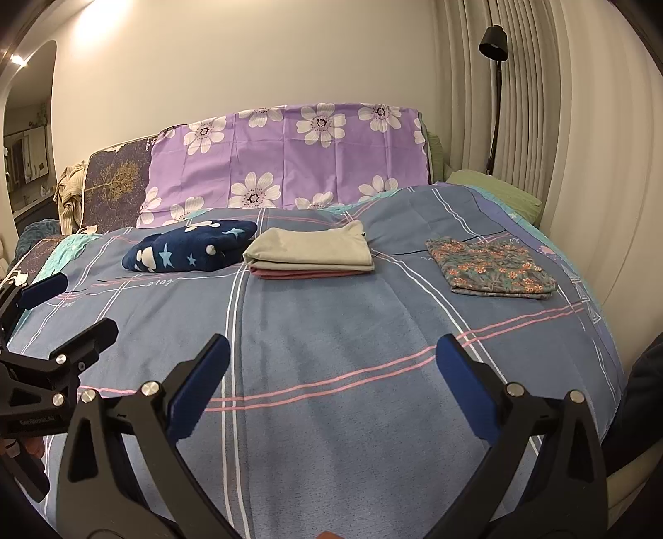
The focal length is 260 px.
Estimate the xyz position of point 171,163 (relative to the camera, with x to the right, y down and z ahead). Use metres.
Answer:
(-0.799, -0.493, 1.011)

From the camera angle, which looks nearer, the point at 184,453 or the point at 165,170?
the point at 184,453

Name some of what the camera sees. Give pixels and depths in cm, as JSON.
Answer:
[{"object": "purple flowered sheet", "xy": [286, 159], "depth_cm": 108.8}]

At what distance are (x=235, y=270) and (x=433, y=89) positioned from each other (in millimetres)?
1600

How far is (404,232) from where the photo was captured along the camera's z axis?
0.70 meters

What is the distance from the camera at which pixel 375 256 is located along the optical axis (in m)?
0.58

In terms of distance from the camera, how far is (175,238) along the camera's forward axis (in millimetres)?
503

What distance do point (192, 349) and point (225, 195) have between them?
2.964ft

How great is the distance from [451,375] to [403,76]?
165.7 centimetres

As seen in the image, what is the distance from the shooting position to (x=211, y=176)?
1.04 metres

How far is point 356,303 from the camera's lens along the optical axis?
1.226 feet

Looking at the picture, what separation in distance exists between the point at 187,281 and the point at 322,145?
0.92 metres

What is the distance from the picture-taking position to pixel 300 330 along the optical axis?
13.18 inches

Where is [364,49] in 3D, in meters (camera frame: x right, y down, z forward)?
(0.192, -1.249, 1.086)

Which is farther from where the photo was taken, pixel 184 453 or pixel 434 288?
pixel 434 288

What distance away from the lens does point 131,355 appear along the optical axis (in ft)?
0.88

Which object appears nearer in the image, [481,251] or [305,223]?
[481,251]

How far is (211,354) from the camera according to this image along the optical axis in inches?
3.59
